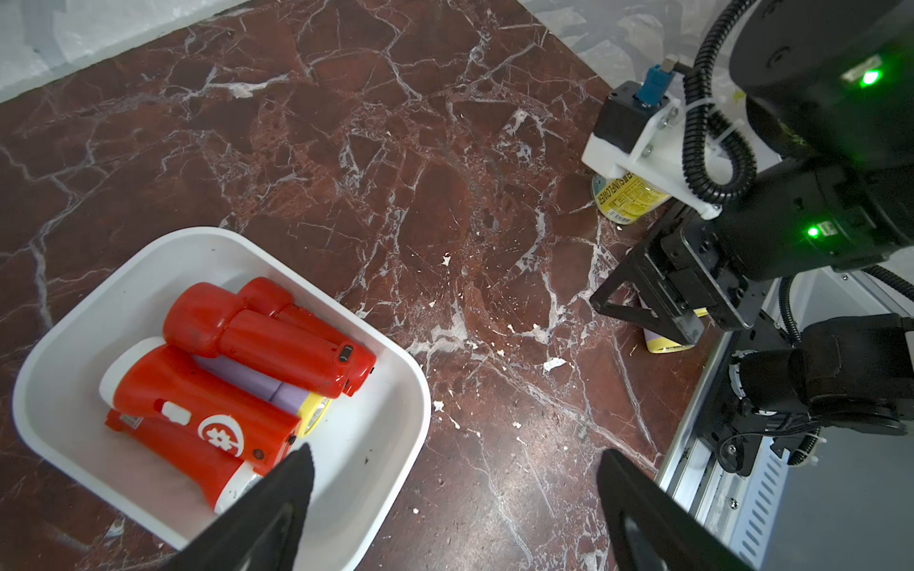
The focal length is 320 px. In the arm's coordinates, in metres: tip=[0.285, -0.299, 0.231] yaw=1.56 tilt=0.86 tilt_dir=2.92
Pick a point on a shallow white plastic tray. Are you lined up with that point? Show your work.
Shallow white plastic tray: pixel (372, 425)
Going straight down, the gripper lands at: (403, 432)
Error right in the picture ≈ -0.026 m
Error up in the picture ≈ 0.005 m
Picture right, in the arm's axes = (cos(yaw), sin(yaw)) = (cos(1.56), sin(1.56)) = (0.011, 1.000)
Picture up, in the arm's axes = (-sin(yaw), cos(yaw)) = (-1.000, 0.011)
Move = error right · picture right + error up · picture up = -0.026 · (0.011, 1.000) + 0.005 · (-1.000, 0.011) = (-0.005, -0.026) m
Goal = tip + move = (0.285, -0.299) + (-0.005, -0.026) = (0.280, -0.325) m
Distance to move = √((-0.005)² + (-0.026)²) = 0.026 m
Lined up (within 0.02 m)? 0.026 ≥ 0.02, so no
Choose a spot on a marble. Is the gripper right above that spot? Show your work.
Marble: pixel (372, 133)
Going straight down, the gripper lands at: (403, 432)
Error right in the picture ≈ -0.050 m
Error up in the picture ≈ 0.307 m
Picture right, in the arm's axes = (cos(yaw), sin(yaw)) = (cos(1.56), sin(1.56)) = (0.011, 1.000)
Picture up, in the arm's axes = (-sin(yaw), cos(yaw)) = (-1.000, 0.011)
Move = error right · picture right + error up · picture up = -0.050 · (0.011, 1.000) + 0.307 · (-1.000, 0.011) = (-0.308, -0.047) m
Goal = tip + move = (0.285, -0.299) + (-0.308, -0.047) = (-0.023, -0.346) m
Distance to move = √((-0.308)² + (-0.047)²) = 0.312 m
Lined up (within 0.02 m)? 0.312 ≥ 0.02, so no
